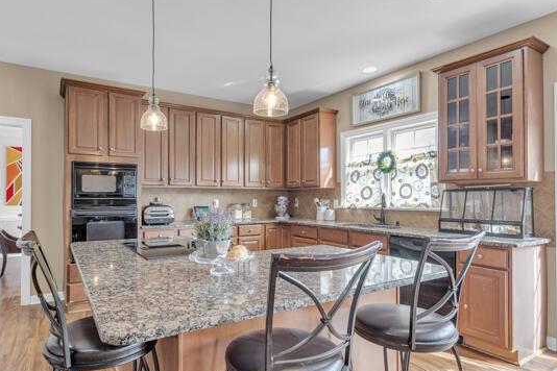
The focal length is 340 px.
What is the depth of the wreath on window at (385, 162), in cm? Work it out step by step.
Endpoints: (386, 150), (386, 173)
Physical size: about 27.8 cm
Apparent size = 173 - 150 = 23 px
Distance from the camera = focal length * physical size / apparent size = 340 * 27.8 / 23 = 411.0 cm
